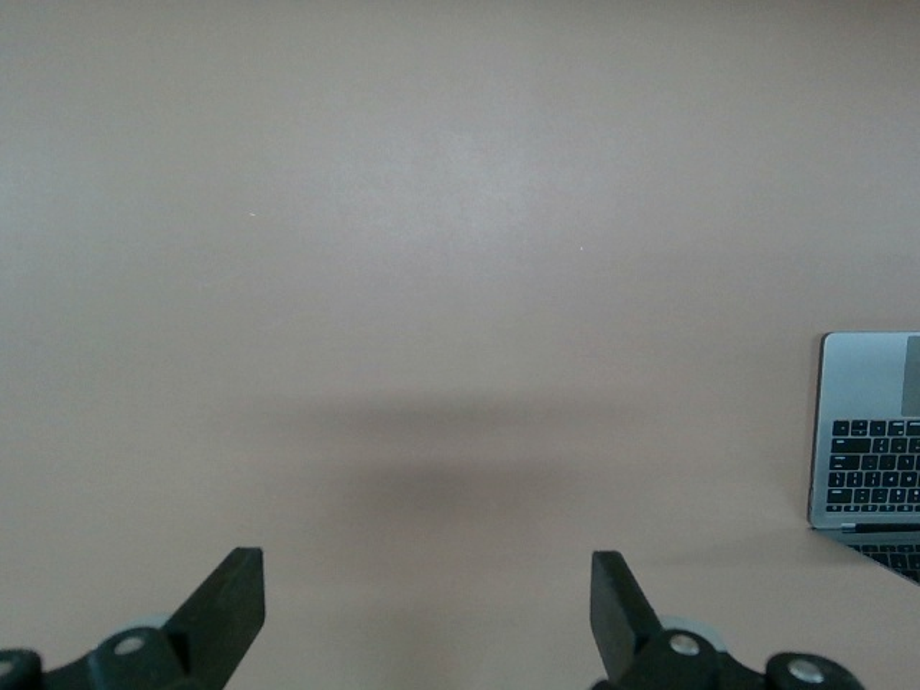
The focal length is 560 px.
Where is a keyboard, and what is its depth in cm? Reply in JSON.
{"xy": [873, 477], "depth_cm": 58.1}
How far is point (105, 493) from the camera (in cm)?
58.8
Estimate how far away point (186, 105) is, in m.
0.537
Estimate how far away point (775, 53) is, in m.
0.531
